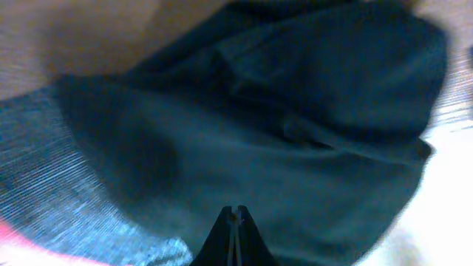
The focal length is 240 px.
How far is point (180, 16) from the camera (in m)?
0.15
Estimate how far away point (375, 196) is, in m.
0.17
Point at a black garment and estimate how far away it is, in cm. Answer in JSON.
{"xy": [267, 119], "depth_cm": 15.2}
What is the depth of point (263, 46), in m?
0.15
